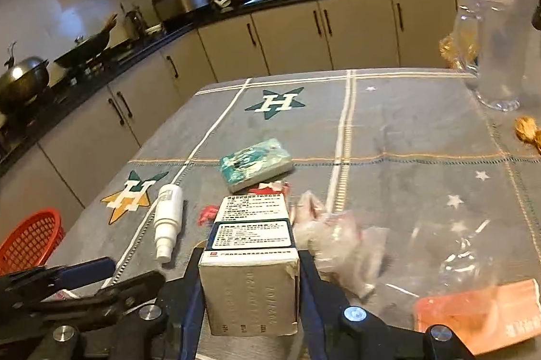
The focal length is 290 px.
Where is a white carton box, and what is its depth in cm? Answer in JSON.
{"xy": [250, 259], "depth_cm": 9.8}
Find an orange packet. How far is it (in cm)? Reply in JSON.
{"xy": [484, 317], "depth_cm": 12.6}
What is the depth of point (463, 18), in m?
0.295
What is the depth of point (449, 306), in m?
0.143
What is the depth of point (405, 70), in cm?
45.2
